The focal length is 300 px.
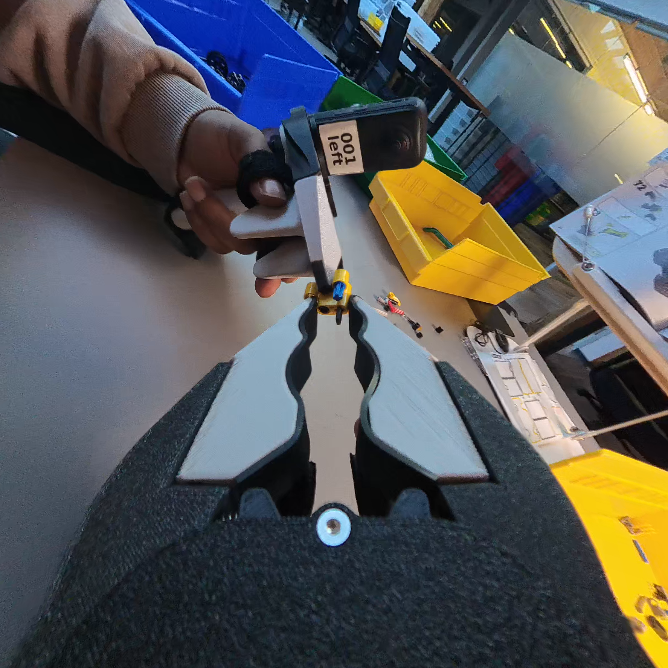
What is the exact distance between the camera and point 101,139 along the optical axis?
23.3 cm

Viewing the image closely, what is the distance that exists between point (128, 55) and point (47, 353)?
0.646 ft

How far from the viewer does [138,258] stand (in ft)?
0.747

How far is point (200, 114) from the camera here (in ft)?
0.688

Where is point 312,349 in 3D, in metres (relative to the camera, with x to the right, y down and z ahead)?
(-0.019, 0.014, 0.272)

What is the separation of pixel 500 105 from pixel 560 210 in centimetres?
191.4

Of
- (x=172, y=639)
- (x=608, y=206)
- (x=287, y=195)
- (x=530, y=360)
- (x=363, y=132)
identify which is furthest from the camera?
(x=530, y=360)

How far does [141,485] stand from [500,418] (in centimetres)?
8.3

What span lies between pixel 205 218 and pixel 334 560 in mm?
214

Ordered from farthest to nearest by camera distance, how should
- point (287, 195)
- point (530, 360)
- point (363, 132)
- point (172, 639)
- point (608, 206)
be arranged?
point (530, 360)
point (608, 206)
point (363, 132)
point (287, 195)
point (172, 639)

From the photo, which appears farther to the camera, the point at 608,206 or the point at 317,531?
the point at 608,206

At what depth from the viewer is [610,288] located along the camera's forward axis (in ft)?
1.091

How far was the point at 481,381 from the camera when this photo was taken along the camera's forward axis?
40.5 cm

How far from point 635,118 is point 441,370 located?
504.0cm

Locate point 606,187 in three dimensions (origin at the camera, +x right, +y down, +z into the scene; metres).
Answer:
(3.064, -1.647, 3.355)

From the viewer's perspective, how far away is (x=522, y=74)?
14.133 feet

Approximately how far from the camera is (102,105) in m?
0.210

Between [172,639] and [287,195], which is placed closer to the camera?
[172,639]

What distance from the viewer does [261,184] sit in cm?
17.2

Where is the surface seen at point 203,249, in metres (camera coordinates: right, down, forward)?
(-0.110, -0.072, 0.259)

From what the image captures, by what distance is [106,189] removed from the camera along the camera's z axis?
0.249 meters

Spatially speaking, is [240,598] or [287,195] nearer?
[240,598]

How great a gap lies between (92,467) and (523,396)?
464 mm
